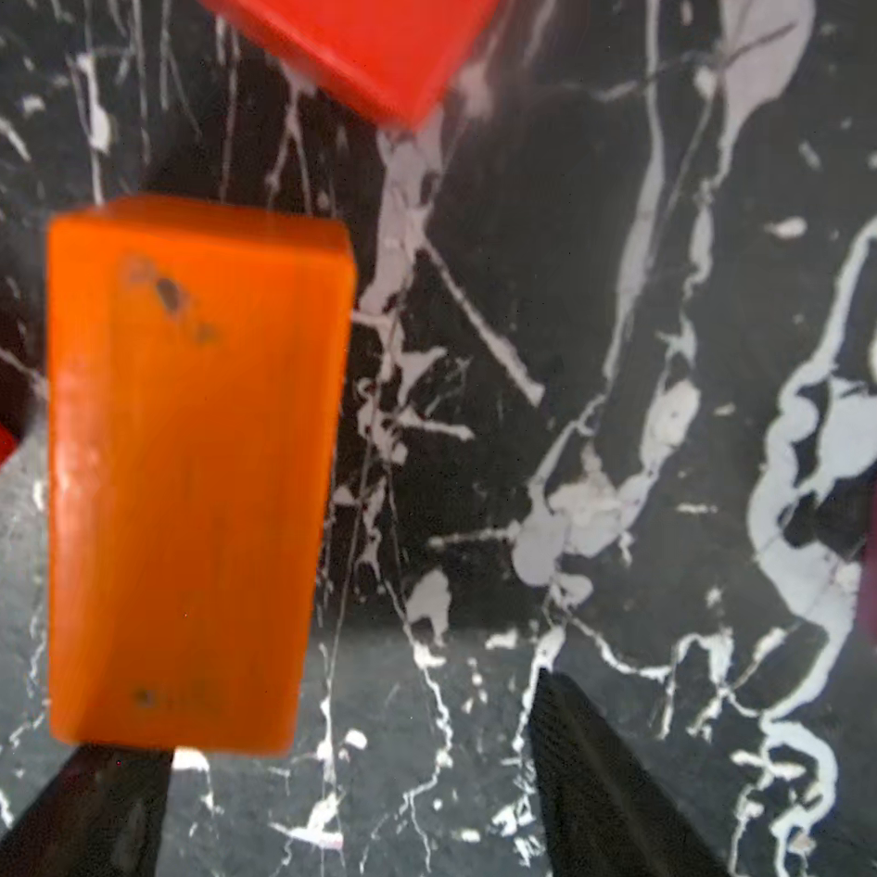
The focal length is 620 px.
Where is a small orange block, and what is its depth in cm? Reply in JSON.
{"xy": [200, 300], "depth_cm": 6.0}
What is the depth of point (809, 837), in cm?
12.8
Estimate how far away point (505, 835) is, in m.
0.124
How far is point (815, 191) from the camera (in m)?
0.091
